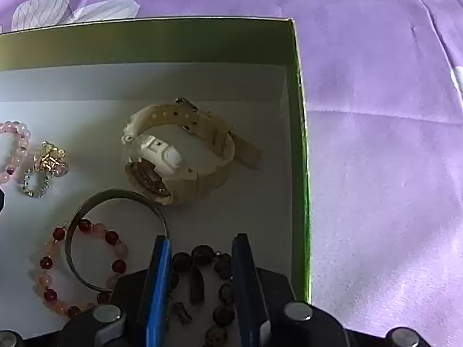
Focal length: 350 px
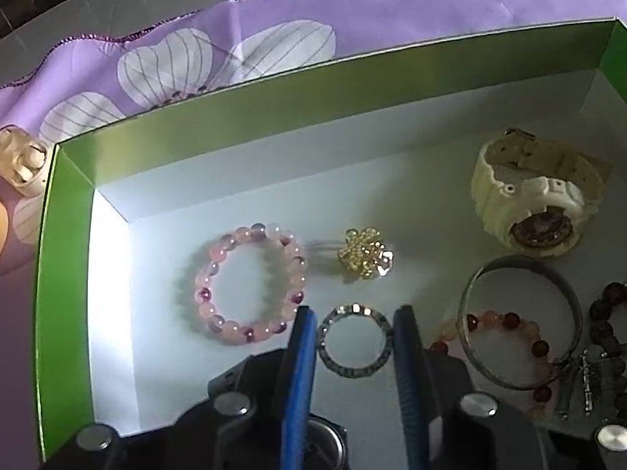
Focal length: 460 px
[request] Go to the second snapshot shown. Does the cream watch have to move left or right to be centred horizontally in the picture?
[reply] left
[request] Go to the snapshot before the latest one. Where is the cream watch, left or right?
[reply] left
